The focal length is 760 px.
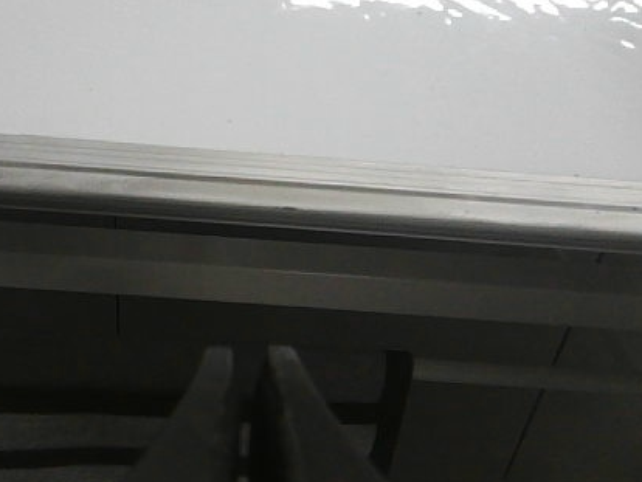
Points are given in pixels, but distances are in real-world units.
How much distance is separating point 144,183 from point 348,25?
0.276ft

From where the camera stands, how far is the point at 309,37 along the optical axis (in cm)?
24.6

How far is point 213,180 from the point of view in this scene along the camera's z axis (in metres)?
0.24

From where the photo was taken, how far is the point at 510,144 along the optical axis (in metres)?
0.25

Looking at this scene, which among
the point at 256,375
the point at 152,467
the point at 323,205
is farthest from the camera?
the point at 323,205

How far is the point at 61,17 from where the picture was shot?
0.24m

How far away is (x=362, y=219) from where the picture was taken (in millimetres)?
239

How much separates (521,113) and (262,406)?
18.0 cm

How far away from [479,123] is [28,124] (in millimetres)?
144

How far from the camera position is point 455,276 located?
0.861 feet

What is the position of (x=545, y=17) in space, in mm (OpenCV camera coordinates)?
(73, -73, 255)

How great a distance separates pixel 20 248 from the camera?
0.815 feet

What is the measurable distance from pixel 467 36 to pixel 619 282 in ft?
0.31

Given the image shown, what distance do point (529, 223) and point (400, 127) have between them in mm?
49

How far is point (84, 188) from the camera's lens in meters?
0.23

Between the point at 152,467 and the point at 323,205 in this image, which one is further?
the point at 323,205

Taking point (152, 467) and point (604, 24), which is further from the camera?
point (604, 24)

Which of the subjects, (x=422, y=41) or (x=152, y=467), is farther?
(x=422, y=41)

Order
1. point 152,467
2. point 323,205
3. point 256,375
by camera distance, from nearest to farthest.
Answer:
point 152,467
point 256,375
point 323,205

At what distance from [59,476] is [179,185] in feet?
0.78

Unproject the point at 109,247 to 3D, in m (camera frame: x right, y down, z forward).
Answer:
(-0.070, 0.002, 0.248)

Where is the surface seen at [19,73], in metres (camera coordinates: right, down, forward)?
(-0.096, -0.053, 0.234)

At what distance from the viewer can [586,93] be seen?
0.25m
